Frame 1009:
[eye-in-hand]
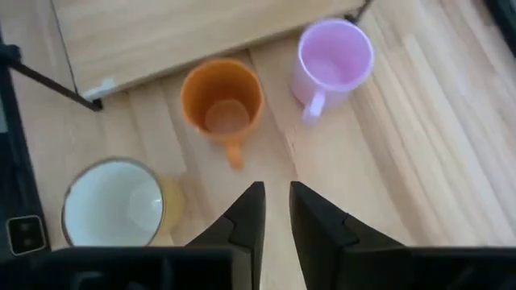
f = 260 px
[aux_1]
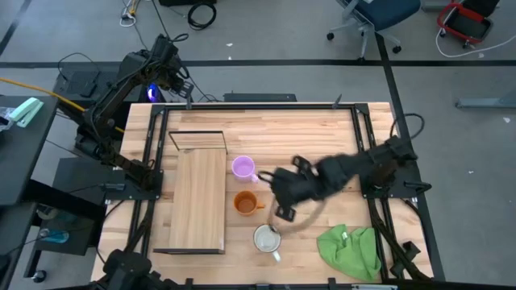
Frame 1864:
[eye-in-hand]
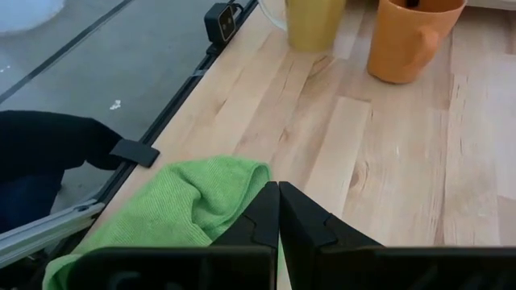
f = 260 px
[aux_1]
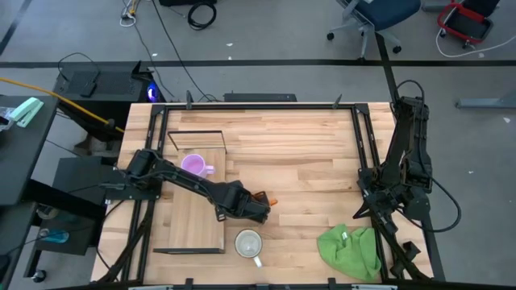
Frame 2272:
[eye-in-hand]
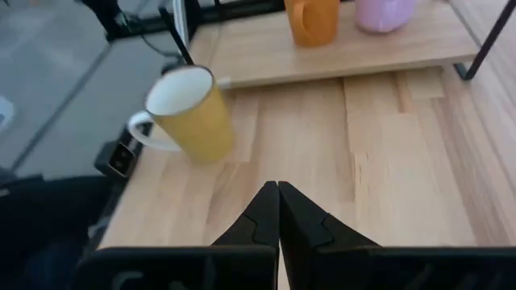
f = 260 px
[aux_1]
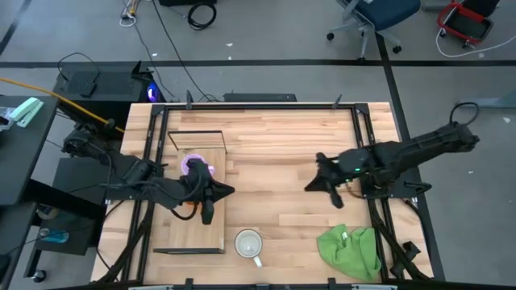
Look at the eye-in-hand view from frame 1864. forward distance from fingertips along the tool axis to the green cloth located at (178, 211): 10.4 cm
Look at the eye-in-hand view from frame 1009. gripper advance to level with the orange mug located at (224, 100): 27.3 cm
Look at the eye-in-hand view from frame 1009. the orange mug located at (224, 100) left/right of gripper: Left
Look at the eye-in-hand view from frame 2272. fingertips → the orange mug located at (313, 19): 35.1 cm
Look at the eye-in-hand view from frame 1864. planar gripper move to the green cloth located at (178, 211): Left: 8.0 cm and down: 8.1 cm
